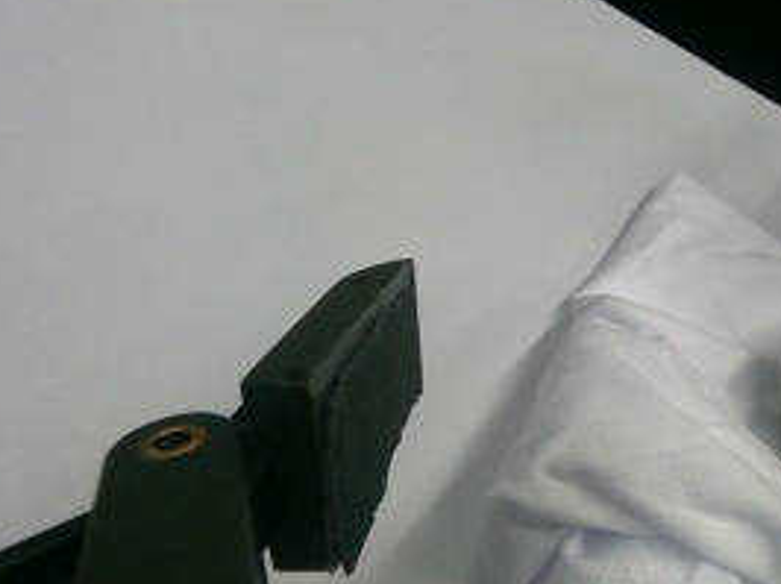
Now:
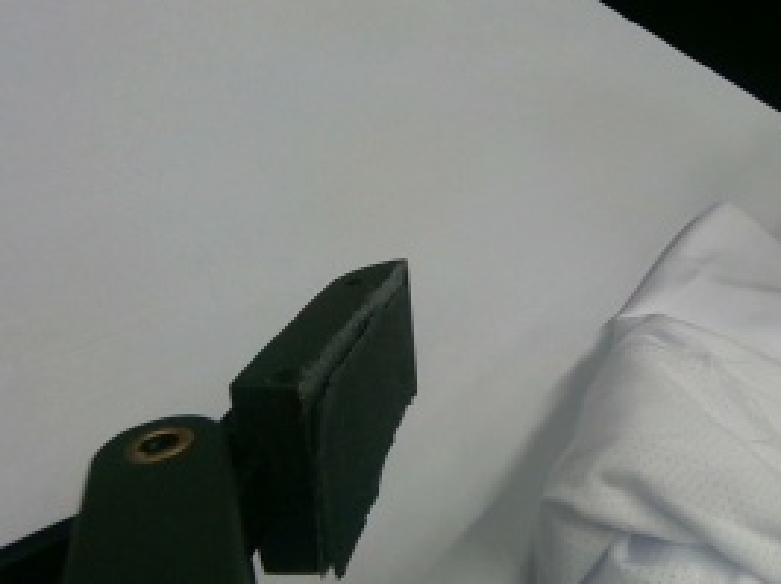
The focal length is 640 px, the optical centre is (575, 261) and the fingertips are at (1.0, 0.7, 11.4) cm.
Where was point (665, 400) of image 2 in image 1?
[616, 385]
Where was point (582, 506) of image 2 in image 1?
[527, 502]
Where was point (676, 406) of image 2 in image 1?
[629, 390]
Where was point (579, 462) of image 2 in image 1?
[525, 455]
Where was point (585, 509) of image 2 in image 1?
[531, 504]
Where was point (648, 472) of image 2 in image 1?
[597, 462]
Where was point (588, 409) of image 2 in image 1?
[541, 395]
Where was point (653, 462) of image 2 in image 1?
[602, 450]
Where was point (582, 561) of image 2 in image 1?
[532, 559]
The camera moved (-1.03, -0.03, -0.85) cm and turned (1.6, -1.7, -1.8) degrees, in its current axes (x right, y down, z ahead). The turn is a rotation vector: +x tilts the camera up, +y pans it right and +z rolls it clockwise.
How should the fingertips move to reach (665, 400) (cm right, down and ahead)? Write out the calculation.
Same point in image 1: (616, 385)
Lens distortion: small
Without the rotation = (616, 385) rotated by (-1.6, 1.7, 1.8) degrees = (631, 405)
Disparity in x = 631 − 665 = -34 px
Pixels from centre = 631 − 575 = 56 px
Depth = (focal length × move right − pixels from centre × move ahead) ÷ disparity = (640 × (-1.03) − 56 × (-0.85)) ÷ (-34) = (-659.2 − (-47.6)) ÷ (-34) = -611.6 ÷ (-34) = 18.0 cm
Right of the camera = (x − centre x) × depth ÷ focal length = (665 − 575) × 18.0 ÷ 640 = 2.5 cm
Down from the camera = (y − centre y) × depth ÷ focal length = (400 − 261) × 18.0 ÷ 640 = 3.9 cm
Offset = (right, down, depth) − fingertips = (2.5, 3.9, 18.0) − (1.0, 0.7, 11.4) = (1.5, 3.2, 6.6) cm
Is that point where the fingertips would close? no
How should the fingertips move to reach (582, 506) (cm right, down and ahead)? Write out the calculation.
Same point in image 1: (527, 502)
Lens distortion: small
Without the rotation = (527, 502) rotated by (-1.6, 1.7, 1.8) degrees = (538, 521)
Disparity in x = 538 − 582 = -44 px
Pixels from centre = 538 − 575 = -37 px
Depth = (focal length × move right − pixels from centre × move ahead) ÷ disparity = (640 × (-1.03) − (-37) × (-0.85)) ÷ (-44) = (-659.2 − 31.45) ÷ (-44) = -690.65 ÷ (-44) = 15.7 cm
Right of the camera = (x − centre x) × depth ÷ focal length = (582 − 575) × 15.7 ÷ 640 = 0.2 cm
Down from the camera = (y − centre y) × depth ÷ focal length = (506 − 261) × 15.7 ÷ 640 = 6.0 cm
Offset = (right, down, depth) − fingertips = (0.2, 6.0, 15.7) − (1.0, 0.7, 11.4) = (-0.8, 5.3, 4.3) cm
Is that point where the fingertips would close? no
